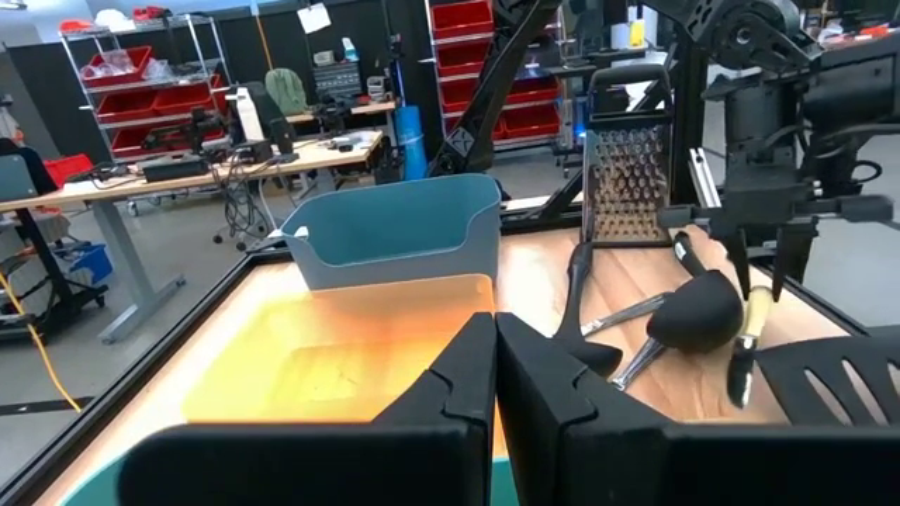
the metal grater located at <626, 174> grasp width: 11.8 cm.
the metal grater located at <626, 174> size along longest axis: 19.2 cm.
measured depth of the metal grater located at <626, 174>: 65.9 cm.
